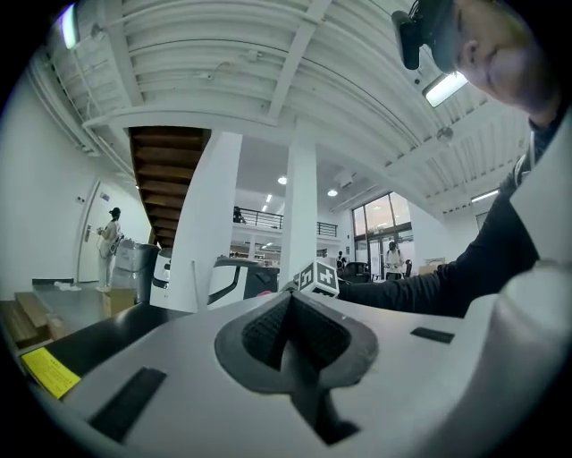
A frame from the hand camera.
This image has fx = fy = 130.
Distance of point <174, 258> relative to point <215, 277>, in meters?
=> My estimate is 0.46 m.
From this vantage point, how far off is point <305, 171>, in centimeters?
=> About 115 cm.
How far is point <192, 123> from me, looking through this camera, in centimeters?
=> Estimated at 107 cm.
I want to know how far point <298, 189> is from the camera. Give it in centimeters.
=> Depth: 108 cm.
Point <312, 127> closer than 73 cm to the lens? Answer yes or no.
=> no
